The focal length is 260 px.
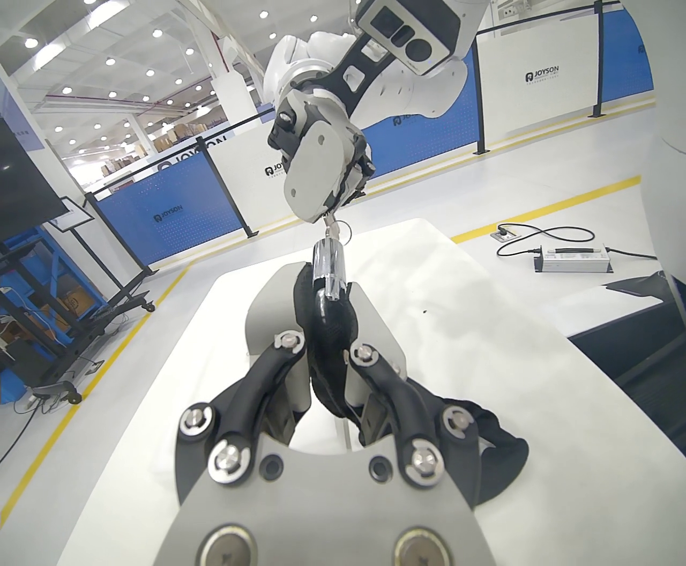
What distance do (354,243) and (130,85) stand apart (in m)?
5.817

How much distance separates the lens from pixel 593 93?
253.6 centimetres

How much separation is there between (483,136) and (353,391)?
137.76 inches

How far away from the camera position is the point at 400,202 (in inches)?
95.66

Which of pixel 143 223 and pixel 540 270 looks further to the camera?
pixel 143 223

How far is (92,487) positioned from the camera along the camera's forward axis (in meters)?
1.013

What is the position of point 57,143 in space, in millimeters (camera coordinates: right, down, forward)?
(-3544, -1891, 3025)

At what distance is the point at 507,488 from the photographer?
193 mm

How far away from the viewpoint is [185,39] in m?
3.763

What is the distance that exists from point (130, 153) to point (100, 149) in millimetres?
535

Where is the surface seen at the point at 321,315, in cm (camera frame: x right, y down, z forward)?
(-0.3, 1.2, 11.1)

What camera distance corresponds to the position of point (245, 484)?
0.179ft

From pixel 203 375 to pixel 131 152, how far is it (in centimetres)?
551.4

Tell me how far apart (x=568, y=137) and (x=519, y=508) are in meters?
3.447

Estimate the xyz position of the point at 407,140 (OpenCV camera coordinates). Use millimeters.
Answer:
(861, -1606, 2750)

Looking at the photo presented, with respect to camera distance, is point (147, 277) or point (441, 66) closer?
point (441, 66)

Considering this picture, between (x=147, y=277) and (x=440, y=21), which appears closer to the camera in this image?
(x=440, y=21)

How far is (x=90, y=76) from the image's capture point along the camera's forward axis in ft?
11.163

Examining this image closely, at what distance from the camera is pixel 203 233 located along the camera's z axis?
322.9 centimetres

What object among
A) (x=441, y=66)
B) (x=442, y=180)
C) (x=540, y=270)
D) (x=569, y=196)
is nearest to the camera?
(x=441, y=66)

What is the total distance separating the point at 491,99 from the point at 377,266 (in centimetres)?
331.6

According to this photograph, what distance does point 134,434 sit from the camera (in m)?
0.348

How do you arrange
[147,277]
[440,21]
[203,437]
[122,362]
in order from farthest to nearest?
[147,277] → [122,362] → [440,21] → [203,437]
